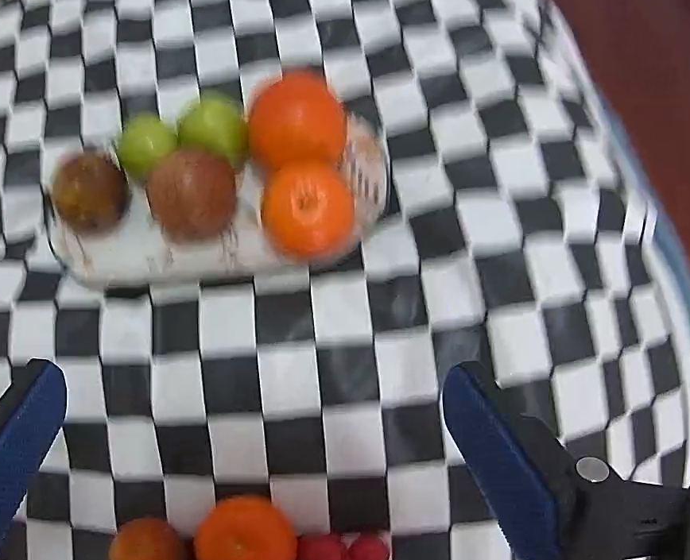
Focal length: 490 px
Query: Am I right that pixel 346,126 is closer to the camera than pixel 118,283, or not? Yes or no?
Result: no
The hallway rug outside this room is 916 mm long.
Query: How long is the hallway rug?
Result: 916 mm
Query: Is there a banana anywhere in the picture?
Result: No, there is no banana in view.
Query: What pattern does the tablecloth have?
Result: It has a black and white checkered pattern.
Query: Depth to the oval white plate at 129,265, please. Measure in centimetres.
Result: around 34.8 cm
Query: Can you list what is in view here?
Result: There are orange, green, brownish-red and red round fruits, a long white dish, a checkered cloth and two blue-padded gripper fingers.
